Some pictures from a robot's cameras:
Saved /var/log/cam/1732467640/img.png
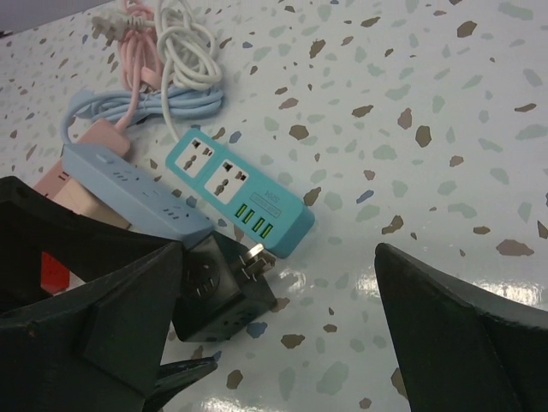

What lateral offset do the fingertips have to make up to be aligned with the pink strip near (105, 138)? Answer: left: 7.8 inches
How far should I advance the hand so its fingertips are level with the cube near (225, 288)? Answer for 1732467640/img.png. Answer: 1.0 inches
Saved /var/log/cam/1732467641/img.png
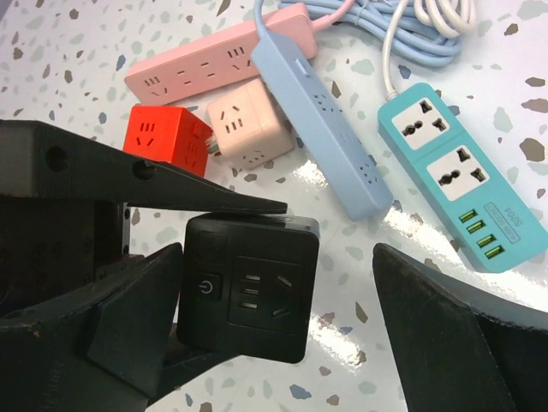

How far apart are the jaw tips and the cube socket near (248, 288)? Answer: 0.9 inches
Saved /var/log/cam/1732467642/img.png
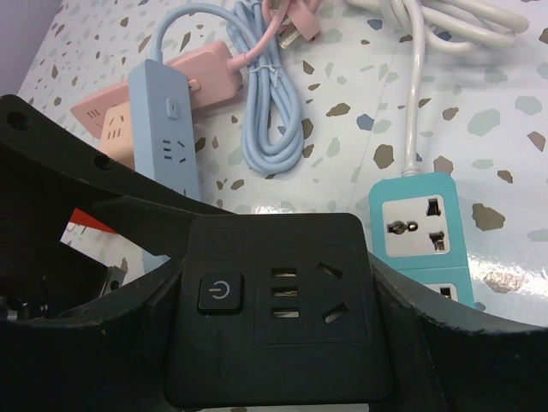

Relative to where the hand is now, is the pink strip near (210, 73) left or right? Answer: left
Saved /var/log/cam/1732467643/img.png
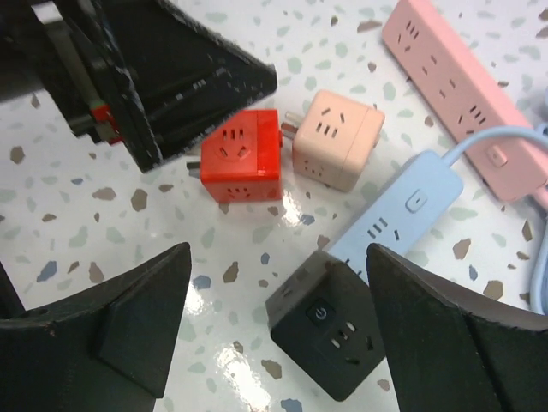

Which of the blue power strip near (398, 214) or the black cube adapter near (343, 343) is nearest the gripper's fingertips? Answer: the black cube adapter
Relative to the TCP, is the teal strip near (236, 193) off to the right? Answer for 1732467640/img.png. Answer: no
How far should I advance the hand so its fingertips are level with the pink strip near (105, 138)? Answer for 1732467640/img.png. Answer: 8.8 inches
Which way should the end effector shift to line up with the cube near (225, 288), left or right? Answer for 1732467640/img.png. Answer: left
